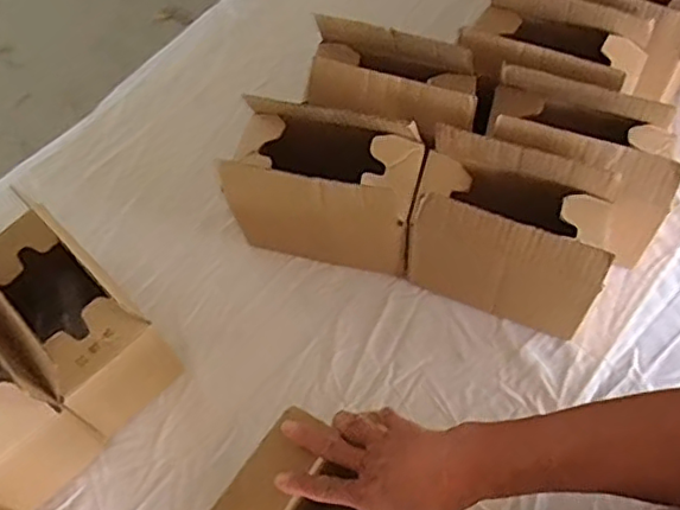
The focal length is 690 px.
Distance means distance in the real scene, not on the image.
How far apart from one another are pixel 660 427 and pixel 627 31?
0.50 meters

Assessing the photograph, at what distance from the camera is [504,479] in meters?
0.41

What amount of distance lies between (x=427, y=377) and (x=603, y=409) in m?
0.30

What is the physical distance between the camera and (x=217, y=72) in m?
0.95

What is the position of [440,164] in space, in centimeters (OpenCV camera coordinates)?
(9.8, -8.8, 66.8)

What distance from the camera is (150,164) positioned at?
0.85 meters

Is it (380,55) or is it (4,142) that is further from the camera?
(4,142)

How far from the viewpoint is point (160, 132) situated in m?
0.89

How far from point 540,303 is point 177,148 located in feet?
1.60

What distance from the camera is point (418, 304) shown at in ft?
2.39

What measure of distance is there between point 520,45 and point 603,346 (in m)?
0.31

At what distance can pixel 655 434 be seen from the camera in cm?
36.0

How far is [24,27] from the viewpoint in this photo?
7.032 feet

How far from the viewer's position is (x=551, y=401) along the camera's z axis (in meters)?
0.66

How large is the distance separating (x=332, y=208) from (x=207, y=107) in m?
0.36

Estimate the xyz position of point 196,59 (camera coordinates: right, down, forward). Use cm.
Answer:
(-19.6, -26.7, 95.6)

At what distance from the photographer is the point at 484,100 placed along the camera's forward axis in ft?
2.35

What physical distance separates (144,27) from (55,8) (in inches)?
11.91

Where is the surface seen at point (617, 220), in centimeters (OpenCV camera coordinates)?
(27.0, -3.4, 66.1)

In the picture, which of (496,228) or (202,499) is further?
(202,499)

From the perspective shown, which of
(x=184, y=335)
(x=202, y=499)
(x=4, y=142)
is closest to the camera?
(x=202, y=499)

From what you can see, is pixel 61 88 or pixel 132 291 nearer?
pixel 132 291

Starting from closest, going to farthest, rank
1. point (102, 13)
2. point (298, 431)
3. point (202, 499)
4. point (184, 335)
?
point (298, 431) < point (202, 499) < point (184, 335) < point (102, 13)
